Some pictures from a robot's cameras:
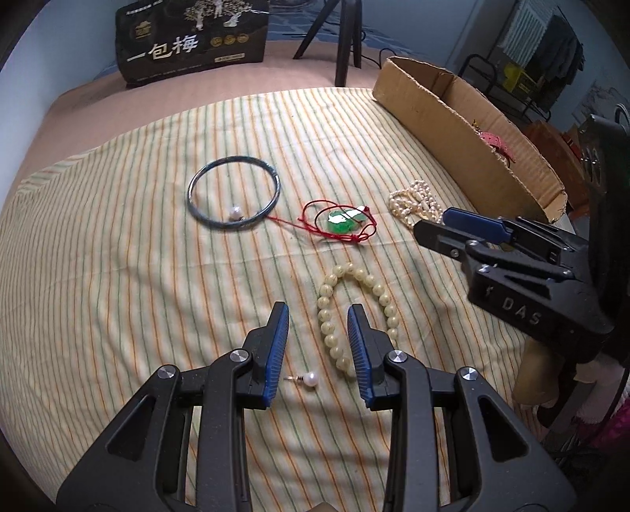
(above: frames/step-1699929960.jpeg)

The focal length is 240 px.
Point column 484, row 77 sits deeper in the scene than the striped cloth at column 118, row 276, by 1025 millimetres.
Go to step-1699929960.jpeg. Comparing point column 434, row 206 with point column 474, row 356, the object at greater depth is point column 434, row 206.
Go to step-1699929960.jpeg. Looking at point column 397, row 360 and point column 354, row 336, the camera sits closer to point column 397, row 360.
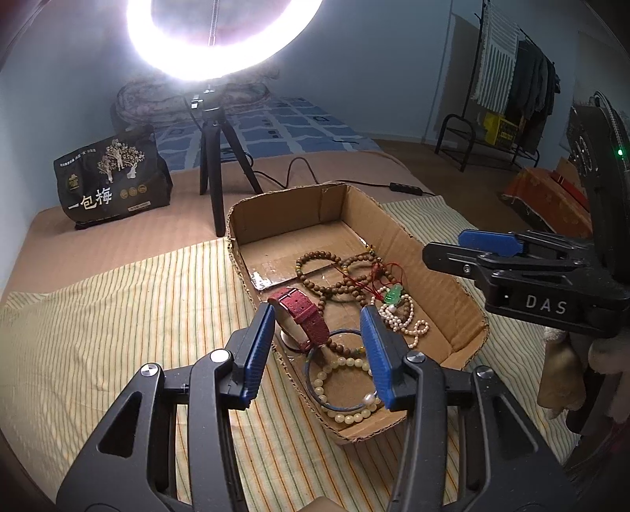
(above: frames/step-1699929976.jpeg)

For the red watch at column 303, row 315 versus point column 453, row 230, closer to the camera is the red watch at column 303, row 315.
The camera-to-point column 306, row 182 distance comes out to 445 millimetres.
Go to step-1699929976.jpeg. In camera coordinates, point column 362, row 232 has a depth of 320 millimetres.
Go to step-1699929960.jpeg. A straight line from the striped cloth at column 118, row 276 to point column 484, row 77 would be 2186 millimetres long.
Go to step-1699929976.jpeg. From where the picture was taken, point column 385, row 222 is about 280 millimetres away.
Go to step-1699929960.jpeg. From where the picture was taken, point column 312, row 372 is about 119 millimetres away.
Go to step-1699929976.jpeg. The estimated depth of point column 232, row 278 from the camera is 267 millimetres.
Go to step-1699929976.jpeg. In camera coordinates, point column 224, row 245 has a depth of 303 millimetres.
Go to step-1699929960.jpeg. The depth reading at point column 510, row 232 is 133 millimetres.
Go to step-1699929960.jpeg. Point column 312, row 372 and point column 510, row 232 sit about 163 millimetres from each other.
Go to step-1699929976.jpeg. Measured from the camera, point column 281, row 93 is 1316 millimetres away.
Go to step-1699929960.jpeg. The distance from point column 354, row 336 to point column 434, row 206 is 149 millimetres.
